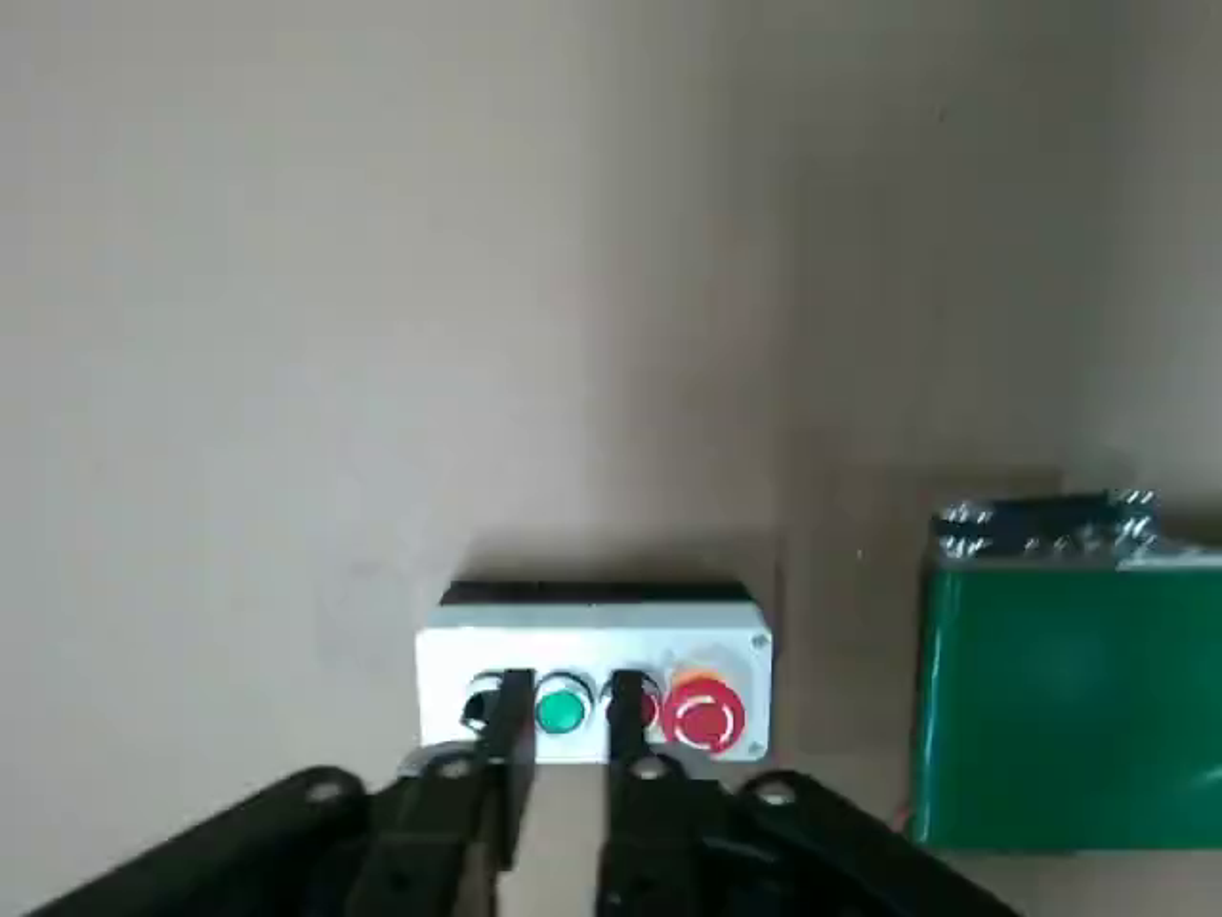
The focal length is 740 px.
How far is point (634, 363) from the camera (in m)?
0.391
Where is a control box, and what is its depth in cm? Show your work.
Pixel: (697, 639)
Endpoints: (416, 670), (770, 673)
Size in the image = √((770 − 416)² + (673 − 670)²) = 354 px
Real size ≈ 17.0 cm
Distance from the camera = focal length × real size / size in the image = 740 × 17.0 / 354 = 35.5 cm
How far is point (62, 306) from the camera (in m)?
0.384
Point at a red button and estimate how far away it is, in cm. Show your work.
Pixel: (701, 711)
Endpoints: (664, 701), (745, 724)
Size in the image = √((745 − 664)² + (724 − 701)²) = 84 px
Real size ≈ 3.8 cm
Distance from the camera = focal length × real size / size in the image = 740 × 3.8 / 84 = 33.5 cm
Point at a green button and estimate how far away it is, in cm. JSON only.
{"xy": [558, 711], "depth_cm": 34.8}
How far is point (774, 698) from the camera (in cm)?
43.1
